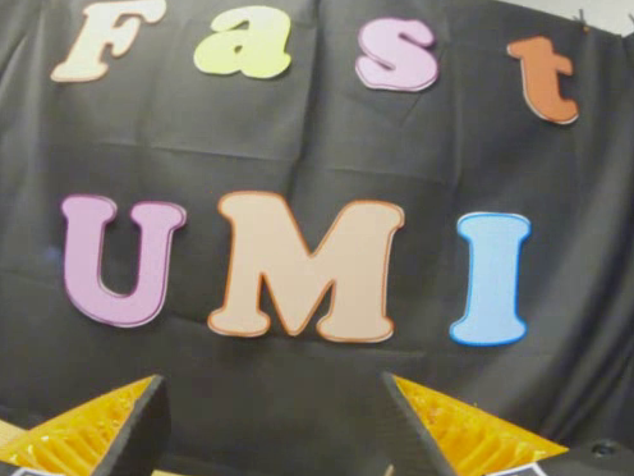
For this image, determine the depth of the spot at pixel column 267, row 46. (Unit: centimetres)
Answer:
Close to 93.5 centimetres.
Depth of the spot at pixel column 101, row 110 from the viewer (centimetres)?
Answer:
Estimated at 91.0 centimetres.
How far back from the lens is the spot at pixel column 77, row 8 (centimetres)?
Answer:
Roughly 100.3 centimetres.
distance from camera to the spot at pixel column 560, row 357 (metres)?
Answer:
The camera is 0.795 metres from the spot at pixel column 560, row 357.
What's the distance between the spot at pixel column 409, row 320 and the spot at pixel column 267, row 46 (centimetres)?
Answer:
My estimate is 80.1 centimetres.
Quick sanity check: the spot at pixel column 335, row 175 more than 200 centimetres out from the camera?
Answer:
Nope.
